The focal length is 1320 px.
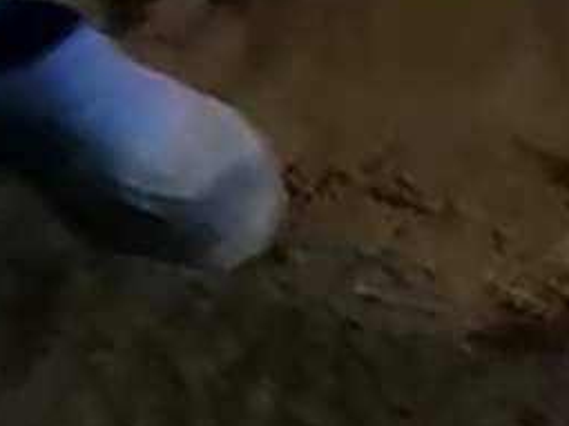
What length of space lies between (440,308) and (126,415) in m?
0.24

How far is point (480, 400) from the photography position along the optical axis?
2.191 ft

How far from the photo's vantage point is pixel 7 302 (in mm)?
715

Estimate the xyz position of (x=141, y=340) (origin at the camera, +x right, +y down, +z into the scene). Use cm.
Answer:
(-7.5, 6.8, 69.6)

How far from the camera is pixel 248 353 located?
694 mm

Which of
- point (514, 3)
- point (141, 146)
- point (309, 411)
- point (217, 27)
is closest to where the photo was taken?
point (309, 411)

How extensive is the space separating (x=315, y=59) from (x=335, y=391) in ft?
1.02

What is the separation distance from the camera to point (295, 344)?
701 millimetres

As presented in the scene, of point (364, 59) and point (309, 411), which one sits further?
point (364, 59)

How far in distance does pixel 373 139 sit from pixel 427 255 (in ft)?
0.28

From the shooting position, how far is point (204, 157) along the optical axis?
80.0 centimetres

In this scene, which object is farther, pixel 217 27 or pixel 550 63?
pixel 217 27

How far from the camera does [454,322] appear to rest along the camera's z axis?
0.81m

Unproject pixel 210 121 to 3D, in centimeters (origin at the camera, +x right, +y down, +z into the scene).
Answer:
(-4.4, -5.5, 79.8)

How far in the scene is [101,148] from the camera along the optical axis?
2.572 ft

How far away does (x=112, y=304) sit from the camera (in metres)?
0.71

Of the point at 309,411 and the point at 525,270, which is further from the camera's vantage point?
the point at 525,270

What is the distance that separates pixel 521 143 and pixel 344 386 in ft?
0.83

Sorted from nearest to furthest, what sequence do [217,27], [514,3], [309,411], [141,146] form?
[309,411]
[141,146]
[514,3]
[217,27]

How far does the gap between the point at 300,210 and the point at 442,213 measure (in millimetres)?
92

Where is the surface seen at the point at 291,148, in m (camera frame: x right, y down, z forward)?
(0.004, -0.044, 0.904)

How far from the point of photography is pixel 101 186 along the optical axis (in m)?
0.79

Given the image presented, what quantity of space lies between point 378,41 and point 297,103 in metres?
0.07
